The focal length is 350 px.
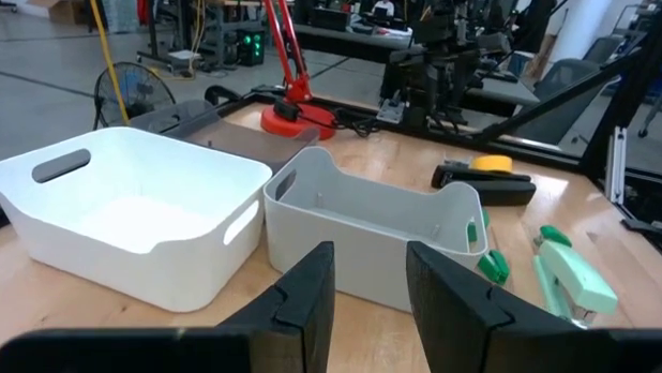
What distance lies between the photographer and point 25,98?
2.602 metres

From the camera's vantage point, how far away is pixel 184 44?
4341 millimetres

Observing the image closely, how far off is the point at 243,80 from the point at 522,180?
411.3 cm

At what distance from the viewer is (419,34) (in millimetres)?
533

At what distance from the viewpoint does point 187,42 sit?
14.359 feet

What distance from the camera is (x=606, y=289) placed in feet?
0.970

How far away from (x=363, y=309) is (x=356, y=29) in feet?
3.258

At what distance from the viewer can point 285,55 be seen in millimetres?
647

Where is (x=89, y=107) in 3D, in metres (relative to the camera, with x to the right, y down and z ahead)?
(-1.815, -0.592, 2.622)

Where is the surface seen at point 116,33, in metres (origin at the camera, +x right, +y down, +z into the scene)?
(-2.858, -2.032, 4.653)

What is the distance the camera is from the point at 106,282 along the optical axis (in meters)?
0.283

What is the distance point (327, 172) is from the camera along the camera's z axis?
413mm

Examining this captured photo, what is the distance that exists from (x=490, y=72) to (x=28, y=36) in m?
5.107

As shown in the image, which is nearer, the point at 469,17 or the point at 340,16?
the point at 469,17

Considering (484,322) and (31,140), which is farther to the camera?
(31,140)

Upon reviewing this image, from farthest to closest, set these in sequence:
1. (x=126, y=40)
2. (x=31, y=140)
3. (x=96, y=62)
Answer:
(x=126, y=40) > (x=96, y=62) > (x=31, y=140)

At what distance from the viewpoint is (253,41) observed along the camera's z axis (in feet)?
15.712

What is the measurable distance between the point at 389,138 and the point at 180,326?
0.541 m

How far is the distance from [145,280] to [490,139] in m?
0.680

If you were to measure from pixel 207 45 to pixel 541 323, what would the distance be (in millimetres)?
5065

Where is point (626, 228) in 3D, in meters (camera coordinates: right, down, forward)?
(0.449, 0.064, 0.513)

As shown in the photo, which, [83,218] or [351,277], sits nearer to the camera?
[351,277]

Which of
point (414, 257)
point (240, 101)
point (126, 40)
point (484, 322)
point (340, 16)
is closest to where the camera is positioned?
point (484, 322)
